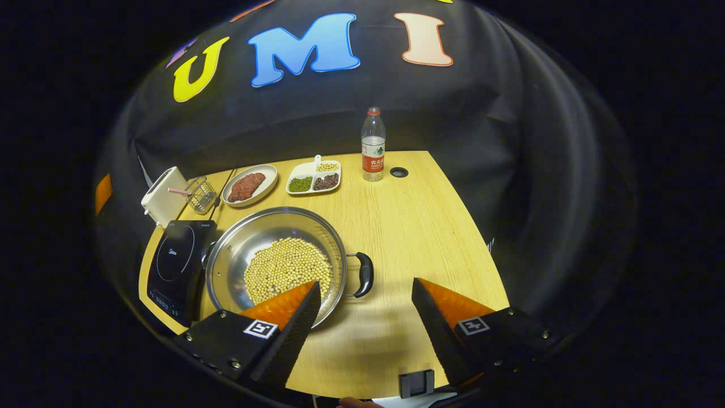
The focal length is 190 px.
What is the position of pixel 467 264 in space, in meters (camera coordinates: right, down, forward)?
(0.204, 0.124, 0.298)

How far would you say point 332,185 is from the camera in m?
0.479

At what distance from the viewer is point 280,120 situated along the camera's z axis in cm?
49.2

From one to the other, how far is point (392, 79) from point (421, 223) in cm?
47.6

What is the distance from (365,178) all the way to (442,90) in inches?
16.57

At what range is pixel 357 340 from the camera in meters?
0.206

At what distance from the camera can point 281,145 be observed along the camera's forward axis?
1.887 ft

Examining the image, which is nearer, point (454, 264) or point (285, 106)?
point (454, 264)

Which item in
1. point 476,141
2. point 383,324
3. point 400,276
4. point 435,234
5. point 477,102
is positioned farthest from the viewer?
point 476,141

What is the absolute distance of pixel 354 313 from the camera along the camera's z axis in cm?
24.6

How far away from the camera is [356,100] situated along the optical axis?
463mm

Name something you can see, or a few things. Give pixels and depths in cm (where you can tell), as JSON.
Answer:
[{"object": "pot", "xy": [248, 249], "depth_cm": 32.7}, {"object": "divided dish", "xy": [315, 177], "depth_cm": 51.9}, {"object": "plate", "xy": [266, 175], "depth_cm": 55.8}, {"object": "induction cooktop", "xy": [176, 260]}, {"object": "toaster", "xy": [162, 195]}, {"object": "bottle", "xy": [372, 144], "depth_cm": 42.7}]

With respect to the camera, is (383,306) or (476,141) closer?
(383,306)

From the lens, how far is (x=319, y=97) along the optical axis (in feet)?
1.455

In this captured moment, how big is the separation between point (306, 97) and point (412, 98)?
32.7cm

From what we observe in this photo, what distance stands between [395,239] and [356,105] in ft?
1.493

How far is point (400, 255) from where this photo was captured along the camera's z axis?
1.079ft

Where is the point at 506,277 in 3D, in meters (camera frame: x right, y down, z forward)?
(0.666, 0.368, 0.591)
